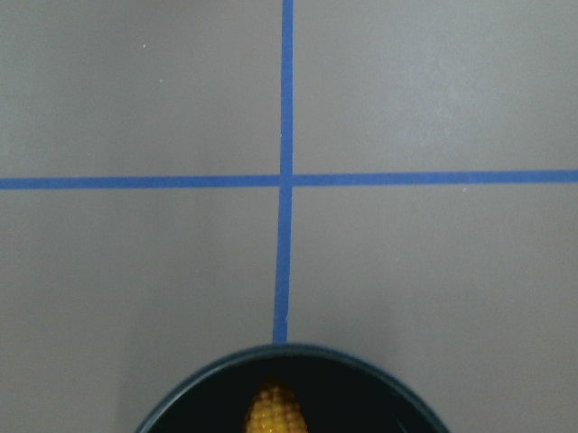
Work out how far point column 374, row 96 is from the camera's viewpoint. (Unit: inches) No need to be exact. 13 inches
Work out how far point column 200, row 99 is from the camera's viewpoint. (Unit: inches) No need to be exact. 14 inches
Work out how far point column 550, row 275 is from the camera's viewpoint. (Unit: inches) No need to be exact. 11 inches
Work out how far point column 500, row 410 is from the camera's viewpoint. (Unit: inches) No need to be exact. 10 inches
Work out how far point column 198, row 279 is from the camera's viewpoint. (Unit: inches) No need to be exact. 12 inches
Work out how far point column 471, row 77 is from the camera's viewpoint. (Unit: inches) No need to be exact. 13 inches
